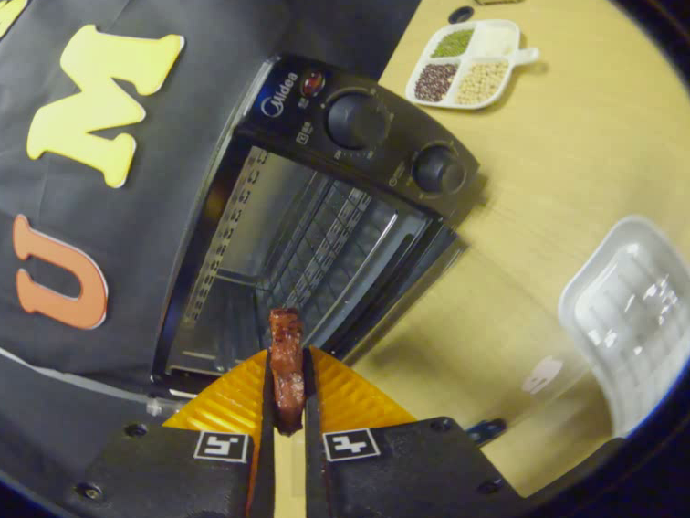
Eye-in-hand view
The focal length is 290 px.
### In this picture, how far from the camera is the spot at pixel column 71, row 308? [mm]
476 millimetres

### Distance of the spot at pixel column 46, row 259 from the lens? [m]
0.409 metres

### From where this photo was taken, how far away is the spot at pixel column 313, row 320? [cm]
29.1 centimetres

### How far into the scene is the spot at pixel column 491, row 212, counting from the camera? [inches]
8.5 inches

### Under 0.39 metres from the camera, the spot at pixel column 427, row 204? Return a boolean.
true

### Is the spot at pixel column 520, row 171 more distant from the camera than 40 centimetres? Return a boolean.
false

